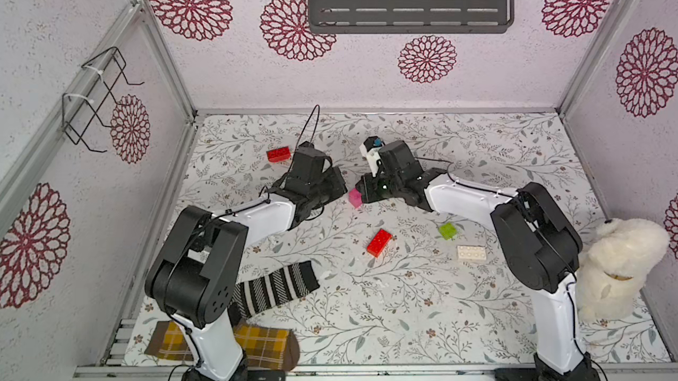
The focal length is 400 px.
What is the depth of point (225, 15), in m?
1.029
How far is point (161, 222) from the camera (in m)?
1.021
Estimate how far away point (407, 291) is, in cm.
88.4
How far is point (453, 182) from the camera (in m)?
0.695
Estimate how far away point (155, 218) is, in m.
1.055
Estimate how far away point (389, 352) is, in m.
0.803
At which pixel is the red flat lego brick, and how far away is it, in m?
(382, 239), 0.946 m
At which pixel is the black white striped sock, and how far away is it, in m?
(265, 292), 0.875 m
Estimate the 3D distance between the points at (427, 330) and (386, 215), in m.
0.286
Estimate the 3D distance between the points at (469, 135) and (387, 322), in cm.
59.9
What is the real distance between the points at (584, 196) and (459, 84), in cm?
47.1
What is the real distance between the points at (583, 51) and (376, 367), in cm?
99.0
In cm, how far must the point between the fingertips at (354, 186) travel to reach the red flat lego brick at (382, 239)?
14.4
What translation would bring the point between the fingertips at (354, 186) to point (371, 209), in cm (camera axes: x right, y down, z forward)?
4.3, 6.4, 3.5
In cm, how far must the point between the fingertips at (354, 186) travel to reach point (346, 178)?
10.2
